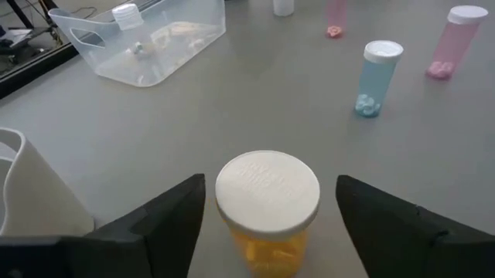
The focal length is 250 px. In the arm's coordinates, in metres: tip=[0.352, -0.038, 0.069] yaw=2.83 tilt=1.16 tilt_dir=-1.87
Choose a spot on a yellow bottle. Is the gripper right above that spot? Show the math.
Yellow bottle: at (267, 208)
Going straight down, the gripper lands at: (272, 184)
Offset right in the picture ≈ -0.004 m
Offset up in the picture ≈ -0.015 m
Picture right, in the arm's axes = (cos(yaw), sin(yaw)) = (cos(2.83), sin(2.83)) = (-0.952, 0.307)
Picture up, in the arm's axes = (-sin(yaw), cos(yaw)) = (-0.307, -0.952)
Move = offset right · picture right + offset up · picture up = -0.004 · (-0.952, 0.307) + (-0.015) · (-0.307, -0.952) = (0.008, 0.013) m
Target = tip + move = (0.352, -0.038) + (0.008, 0.013) = (0.360, -0.025) m
Length of the move = √(0.008² + 0.013²) = 0.015 m
Lined up (within 0.02 m)? 0.015 < 0.02, so yes
